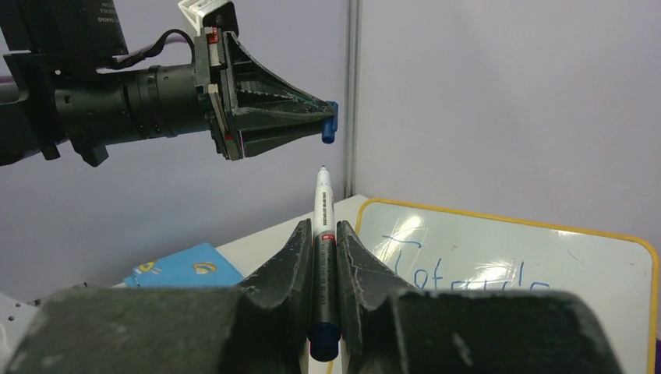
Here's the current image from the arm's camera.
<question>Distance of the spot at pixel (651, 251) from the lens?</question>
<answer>15in</answer>
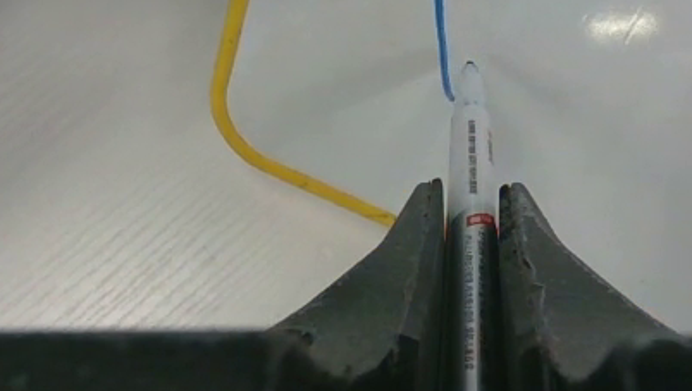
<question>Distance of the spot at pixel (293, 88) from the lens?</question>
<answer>10in</answer>
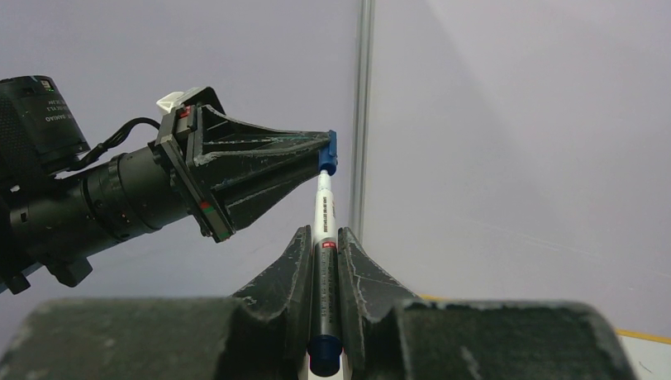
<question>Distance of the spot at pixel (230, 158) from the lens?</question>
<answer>8in</answer>
